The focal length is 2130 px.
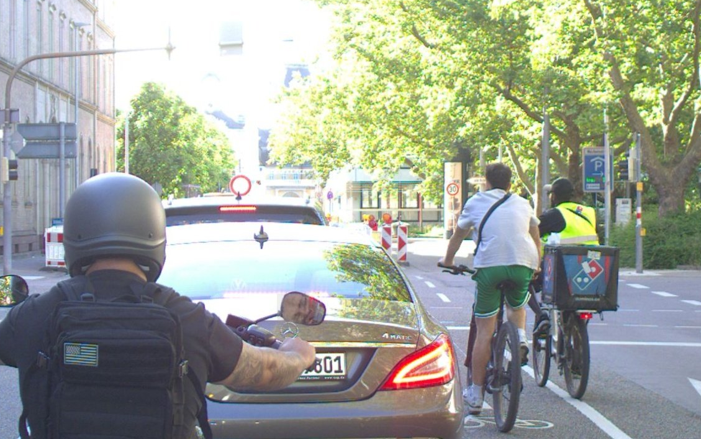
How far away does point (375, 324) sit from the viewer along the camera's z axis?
977 centimetres

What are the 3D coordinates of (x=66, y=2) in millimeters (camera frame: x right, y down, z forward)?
(-9975, -7563, 74633)

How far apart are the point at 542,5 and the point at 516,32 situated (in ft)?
30.1

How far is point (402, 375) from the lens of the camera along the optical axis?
9563mm

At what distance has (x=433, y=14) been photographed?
7516 centimetres

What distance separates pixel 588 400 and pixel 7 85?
149ft

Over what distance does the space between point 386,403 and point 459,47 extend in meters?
63.0

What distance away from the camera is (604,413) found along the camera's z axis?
16.0 metres

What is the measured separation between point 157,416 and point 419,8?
72.3m

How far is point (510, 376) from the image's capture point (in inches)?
578

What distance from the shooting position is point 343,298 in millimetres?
9981

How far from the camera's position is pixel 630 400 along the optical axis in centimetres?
1715

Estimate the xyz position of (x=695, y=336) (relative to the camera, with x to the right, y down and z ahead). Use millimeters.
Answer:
(4259, 1433, 26342)

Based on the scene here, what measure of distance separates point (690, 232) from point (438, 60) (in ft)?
72.8

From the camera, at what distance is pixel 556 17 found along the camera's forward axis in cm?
5817

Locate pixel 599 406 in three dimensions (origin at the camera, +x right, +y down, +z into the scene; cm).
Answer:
(193, 145, 1655)

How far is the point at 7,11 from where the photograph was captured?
199 ft

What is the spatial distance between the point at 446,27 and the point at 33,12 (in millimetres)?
16571
